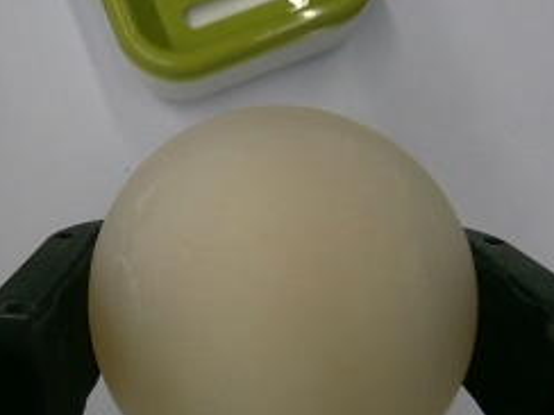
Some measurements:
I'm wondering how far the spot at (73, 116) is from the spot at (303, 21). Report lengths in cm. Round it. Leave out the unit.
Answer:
9
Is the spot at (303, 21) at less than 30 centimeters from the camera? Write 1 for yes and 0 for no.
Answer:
1
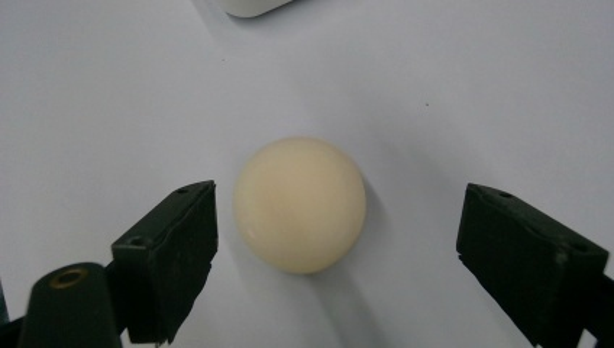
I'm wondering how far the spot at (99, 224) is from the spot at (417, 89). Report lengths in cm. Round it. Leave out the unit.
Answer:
21
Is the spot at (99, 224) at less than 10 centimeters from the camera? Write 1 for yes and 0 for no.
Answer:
0
